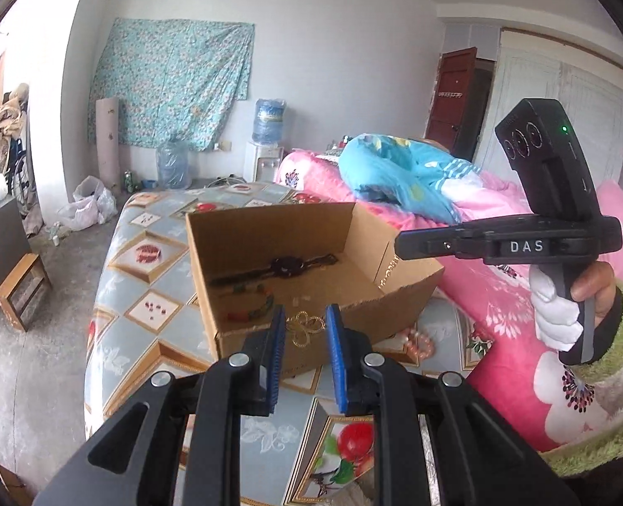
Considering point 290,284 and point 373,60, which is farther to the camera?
point 373,60

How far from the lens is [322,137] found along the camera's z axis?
2326 millimetres

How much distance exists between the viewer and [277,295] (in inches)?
15.08

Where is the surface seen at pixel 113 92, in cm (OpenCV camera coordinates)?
(-153.4, -124.7, 123.6)

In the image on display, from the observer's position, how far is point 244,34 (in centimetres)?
146.3

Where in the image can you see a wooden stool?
(22,289)

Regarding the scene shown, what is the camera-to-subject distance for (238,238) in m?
0.384

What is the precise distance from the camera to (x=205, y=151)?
1933 millimetres

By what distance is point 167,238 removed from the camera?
1.480 ft

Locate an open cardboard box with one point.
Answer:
(272, 230)

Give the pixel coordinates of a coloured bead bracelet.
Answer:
(260, 303)

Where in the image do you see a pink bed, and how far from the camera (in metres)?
[514, 301], 0.413 metres

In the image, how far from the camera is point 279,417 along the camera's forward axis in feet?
0.750

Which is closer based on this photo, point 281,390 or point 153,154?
point 281,390

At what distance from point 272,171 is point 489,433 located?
7.311ft

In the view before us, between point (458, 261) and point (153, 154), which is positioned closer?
point (458, 261)

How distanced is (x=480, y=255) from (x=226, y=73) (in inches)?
87.90

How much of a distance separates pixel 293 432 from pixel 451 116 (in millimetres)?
3128

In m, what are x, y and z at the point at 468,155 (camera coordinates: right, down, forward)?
(1.806, -1.111, 2.385)

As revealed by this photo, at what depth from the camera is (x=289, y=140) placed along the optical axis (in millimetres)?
2220

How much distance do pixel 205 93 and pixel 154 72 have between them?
489 mm

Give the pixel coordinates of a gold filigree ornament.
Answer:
(305, 330)

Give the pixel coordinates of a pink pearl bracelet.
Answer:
[420,343]
